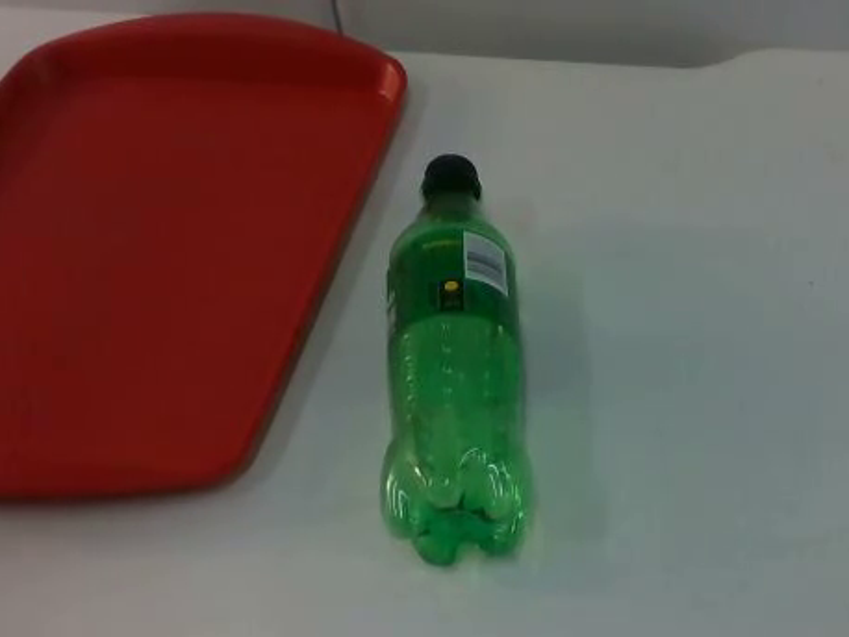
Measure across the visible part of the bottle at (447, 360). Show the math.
Actual span ≈ 5.8 cm
Endpoints: (388, 360), (521, 360)
Span in pixels = 521 - 388 = 133 px
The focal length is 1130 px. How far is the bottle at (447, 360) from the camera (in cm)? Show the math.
Depth = focal length * actual span / span in pixels = 1130 * 5.8 / 133 = 49.3 cm
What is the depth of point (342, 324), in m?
0.577
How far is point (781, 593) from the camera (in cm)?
45.9
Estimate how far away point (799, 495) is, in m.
0.492
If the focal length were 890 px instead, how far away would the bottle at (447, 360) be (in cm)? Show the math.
Depth = focal length * actual span / span in pixels = 890 * 5.8 / 133 = 38.8 cm
